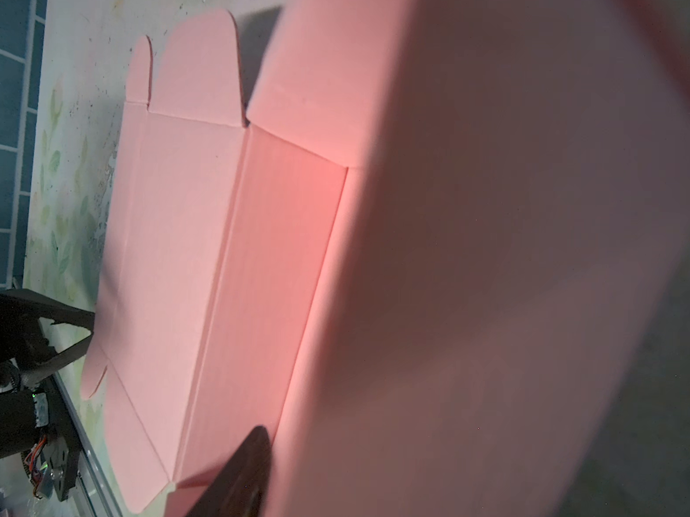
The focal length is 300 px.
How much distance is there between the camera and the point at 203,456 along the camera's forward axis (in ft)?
0.388

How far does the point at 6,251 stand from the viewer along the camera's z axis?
51.5cm

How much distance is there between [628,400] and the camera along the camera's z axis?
7.1 cm

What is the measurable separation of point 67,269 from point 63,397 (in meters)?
0.138

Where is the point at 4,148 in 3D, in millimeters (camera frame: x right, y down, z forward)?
(-535, -161, 484)

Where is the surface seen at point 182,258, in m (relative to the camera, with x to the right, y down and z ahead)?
(-0.065, 0.001, 0.121)

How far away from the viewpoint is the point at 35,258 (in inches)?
17.31

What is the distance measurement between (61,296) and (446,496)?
45.8 cm

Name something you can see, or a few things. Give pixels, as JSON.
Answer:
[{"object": "raised wall", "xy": [467, 268]}]

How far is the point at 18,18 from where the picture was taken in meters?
0.463

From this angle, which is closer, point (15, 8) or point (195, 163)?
point (195, 163)

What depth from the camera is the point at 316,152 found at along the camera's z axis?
84 mm

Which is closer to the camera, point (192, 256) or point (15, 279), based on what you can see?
point (192, 256)

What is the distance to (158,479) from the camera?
13.1 centimetres

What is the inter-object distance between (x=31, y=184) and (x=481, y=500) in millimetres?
665

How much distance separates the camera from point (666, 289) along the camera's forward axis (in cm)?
7.0

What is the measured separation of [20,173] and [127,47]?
0.426 metres

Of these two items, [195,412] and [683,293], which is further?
[195,412]
